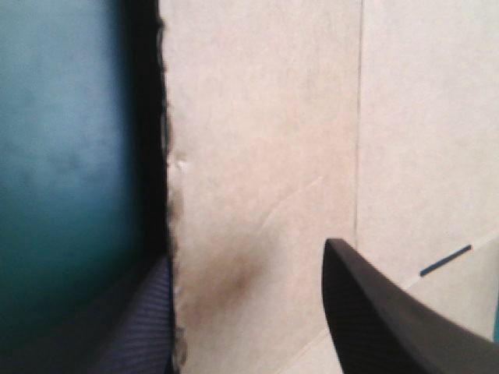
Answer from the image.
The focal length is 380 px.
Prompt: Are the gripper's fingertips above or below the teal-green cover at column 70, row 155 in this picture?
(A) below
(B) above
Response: A

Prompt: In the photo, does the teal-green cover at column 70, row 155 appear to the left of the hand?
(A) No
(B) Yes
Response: B

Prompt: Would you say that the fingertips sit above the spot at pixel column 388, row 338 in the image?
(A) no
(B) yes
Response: B

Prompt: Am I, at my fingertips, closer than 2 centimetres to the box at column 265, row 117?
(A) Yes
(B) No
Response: B

